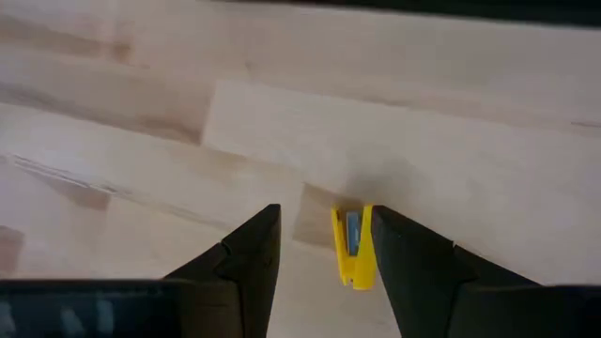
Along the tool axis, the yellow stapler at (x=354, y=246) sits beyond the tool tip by 29mm.
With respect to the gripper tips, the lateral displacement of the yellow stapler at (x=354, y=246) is 15mm to the right.
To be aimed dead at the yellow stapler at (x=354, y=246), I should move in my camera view down.
